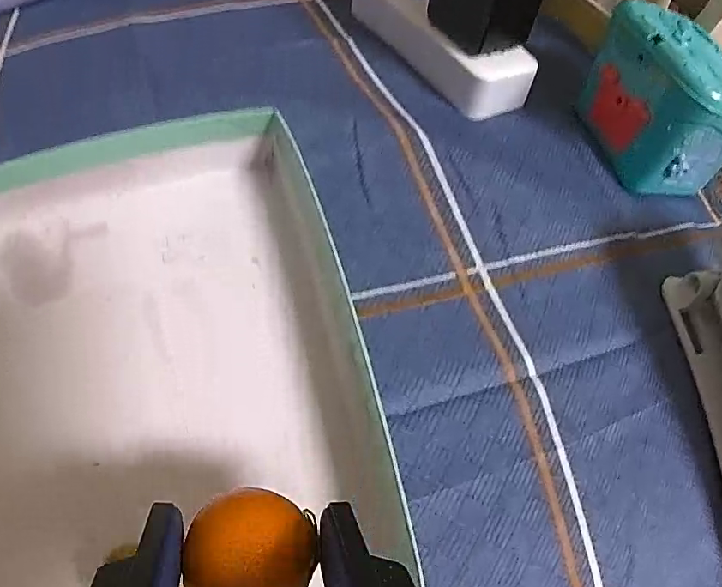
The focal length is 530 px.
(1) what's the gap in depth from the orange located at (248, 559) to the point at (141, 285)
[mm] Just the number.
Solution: 83
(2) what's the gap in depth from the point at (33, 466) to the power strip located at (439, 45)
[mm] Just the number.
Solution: 106
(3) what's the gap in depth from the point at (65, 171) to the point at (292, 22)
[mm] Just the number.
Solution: 98
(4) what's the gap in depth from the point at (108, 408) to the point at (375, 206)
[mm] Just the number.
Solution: 58
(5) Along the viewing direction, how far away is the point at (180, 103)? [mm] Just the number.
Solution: 232
